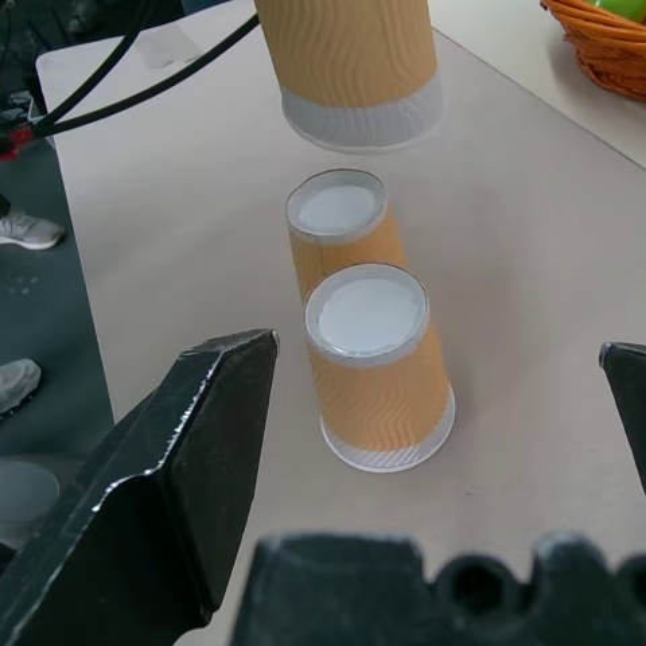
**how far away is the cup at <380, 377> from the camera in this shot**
Maybe 21 cm.

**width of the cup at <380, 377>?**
About 6 cm.

